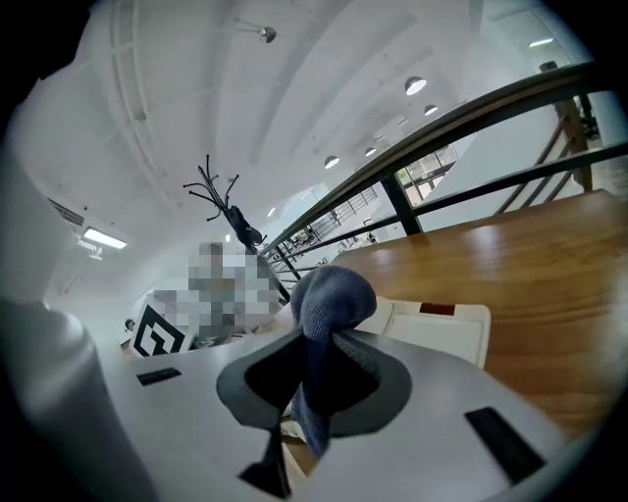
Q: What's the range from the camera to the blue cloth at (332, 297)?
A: 10 cm
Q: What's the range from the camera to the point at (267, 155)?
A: 457 cm
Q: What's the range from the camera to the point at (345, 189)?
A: 58 cm
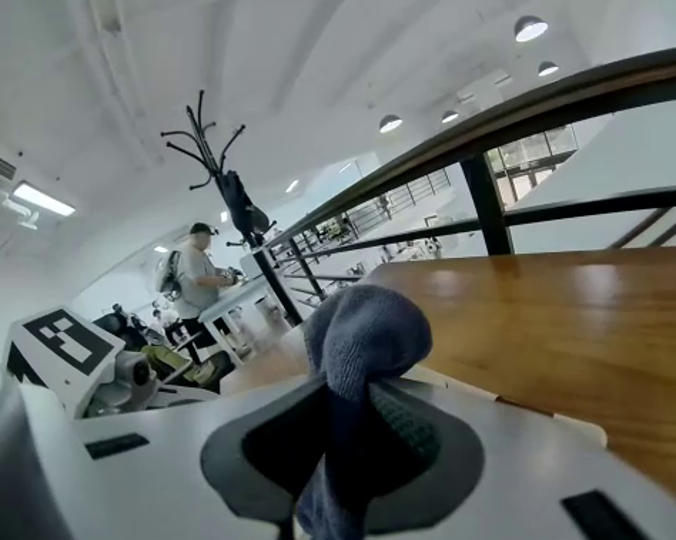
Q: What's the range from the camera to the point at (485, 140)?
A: 33 cm
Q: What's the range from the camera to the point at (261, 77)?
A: 319 cm
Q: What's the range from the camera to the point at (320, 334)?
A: 11 cm
